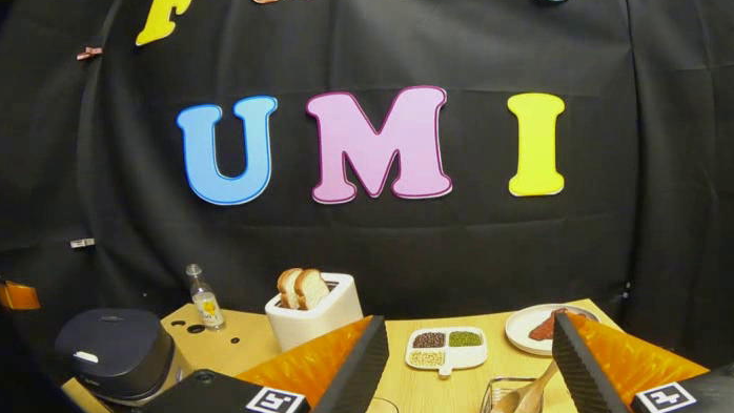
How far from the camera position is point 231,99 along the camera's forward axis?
0.820m

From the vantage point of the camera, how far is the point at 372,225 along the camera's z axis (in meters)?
0.847

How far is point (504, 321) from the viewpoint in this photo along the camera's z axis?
0.678 metres

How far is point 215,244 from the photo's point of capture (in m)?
0.876

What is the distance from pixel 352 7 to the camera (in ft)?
2.514

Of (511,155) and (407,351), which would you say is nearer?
(407,351)

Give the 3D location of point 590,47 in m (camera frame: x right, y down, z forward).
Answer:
(0.648, -0.548, 0.739)

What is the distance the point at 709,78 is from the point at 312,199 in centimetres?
114.7

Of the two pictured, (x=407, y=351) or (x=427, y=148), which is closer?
(x=407, y=351)

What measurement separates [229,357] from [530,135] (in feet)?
3.215

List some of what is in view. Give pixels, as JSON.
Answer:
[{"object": "cooker", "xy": [115, 351]}]

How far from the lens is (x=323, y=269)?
2.859 ft

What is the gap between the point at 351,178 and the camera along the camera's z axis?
83.2cm

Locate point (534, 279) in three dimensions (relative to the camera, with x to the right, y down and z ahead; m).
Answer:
(0.459, 0.248, 0.850)

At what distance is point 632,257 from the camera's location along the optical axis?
2.745 ft

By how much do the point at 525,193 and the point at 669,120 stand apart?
0.535 metres

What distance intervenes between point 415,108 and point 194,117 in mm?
628
